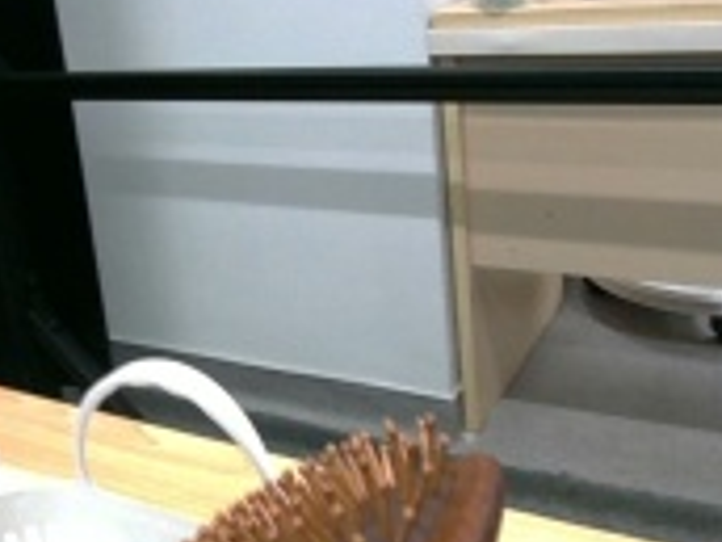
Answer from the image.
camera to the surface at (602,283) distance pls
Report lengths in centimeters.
200.8 cm

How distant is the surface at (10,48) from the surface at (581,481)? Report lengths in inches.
45.1 in

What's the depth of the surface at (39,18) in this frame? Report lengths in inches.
54.9 in

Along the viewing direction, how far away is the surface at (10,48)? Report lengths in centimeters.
142.7 cm

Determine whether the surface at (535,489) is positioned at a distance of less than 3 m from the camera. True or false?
true

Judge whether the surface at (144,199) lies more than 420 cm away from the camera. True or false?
false

